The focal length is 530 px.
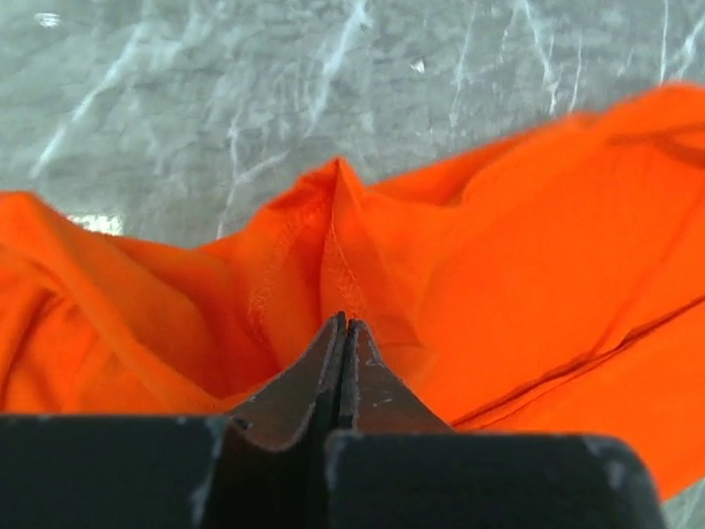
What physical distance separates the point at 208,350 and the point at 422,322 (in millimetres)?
114

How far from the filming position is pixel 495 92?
1.009ft

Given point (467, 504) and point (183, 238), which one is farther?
point (183, 238)

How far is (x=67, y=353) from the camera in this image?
0.720ft

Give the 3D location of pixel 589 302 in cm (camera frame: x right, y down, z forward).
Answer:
(15.2, 2.4, 32.9)

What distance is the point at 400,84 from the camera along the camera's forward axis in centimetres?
28.4

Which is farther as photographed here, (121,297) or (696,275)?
(696,275)

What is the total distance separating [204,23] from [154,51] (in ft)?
0.089

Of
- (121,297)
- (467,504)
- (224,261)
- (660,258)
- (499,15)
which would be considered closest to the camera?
(467,504)

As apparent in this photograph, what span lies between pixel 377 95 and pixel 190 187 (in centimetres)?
11.0

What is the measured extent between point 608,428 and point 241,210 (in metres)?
0.267

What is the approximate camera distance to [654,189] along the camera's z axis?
1.157 ft

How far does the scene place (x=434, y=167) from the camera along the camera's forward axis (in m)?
0.285

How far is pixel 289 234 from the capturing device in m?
0.246

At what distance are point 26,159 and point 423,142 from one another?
7.43 inches

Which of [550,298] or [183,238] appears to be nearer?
[183,238]

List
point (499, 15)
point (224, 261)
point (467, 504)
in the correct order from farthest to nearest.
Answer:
point (499, 15) > point (224, 261) > point (467, 504)

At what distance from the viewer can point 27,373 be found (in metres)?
0.214

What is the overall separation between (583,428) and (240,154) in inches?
10.30

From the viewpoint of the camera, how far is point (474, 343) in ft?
0.973

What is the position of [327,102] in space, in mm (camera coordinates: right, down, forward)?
(-13, -83, 268)

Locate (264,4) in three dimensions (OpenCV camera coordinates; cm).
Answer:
(-4.3, -12.7, 25.6)

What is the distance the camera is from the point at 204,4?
0.246m
